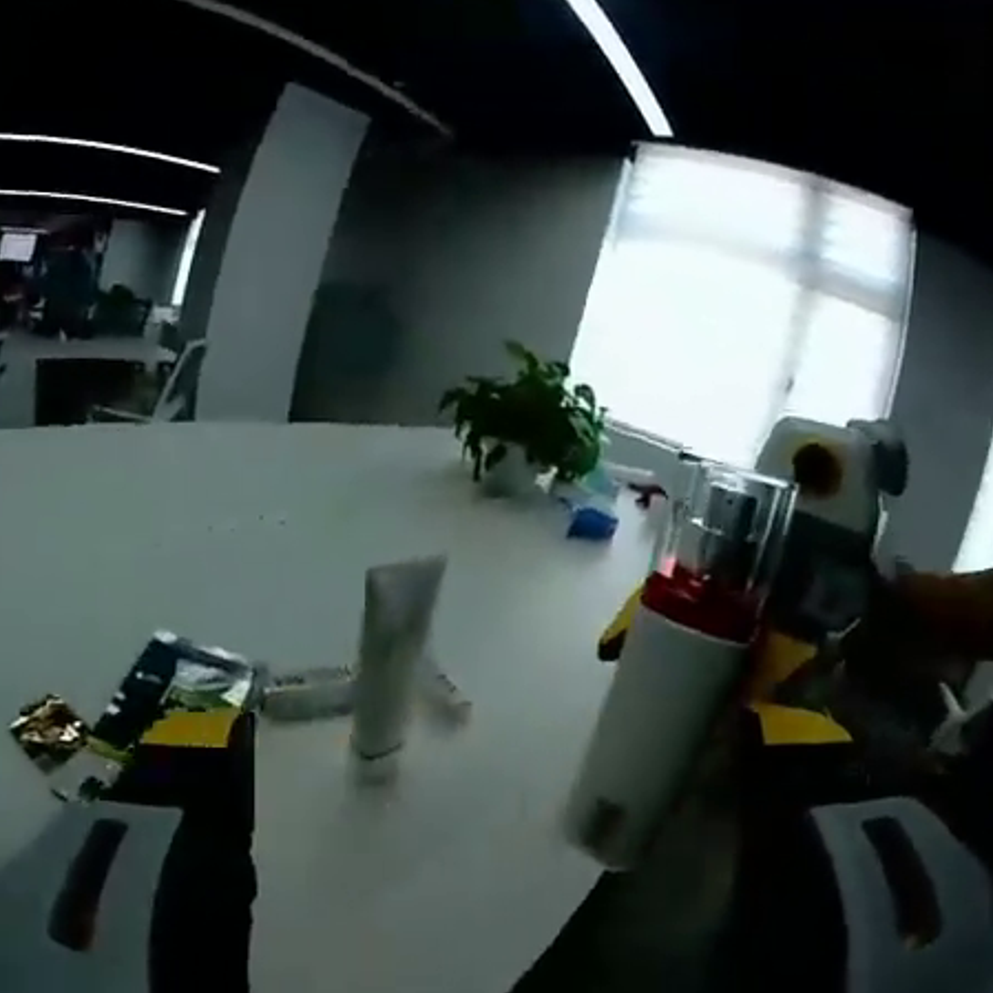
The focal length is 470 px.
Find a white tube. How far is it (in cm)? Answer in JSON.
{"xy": [392, 655], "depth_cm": 26.1}
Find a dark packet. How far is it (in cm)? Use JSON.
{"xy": [162, 688], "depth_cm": 28.9}
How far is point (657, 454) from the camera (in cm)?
237.8
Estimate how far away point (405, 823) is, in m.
0.268
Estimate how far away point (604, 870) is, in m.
0.261
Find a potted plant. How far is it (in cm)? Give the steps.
Location: (529, 419)
Edges: (490, 379), (570, 482)
Size in the image = √((570 − 490)² + (482 − 379)²) = 130 px
Real size ≈ 31.7 cm
Depth = focal length × real size ÷ size in the image = 470 × 31.7 ÷ 130 = 114.6 cm
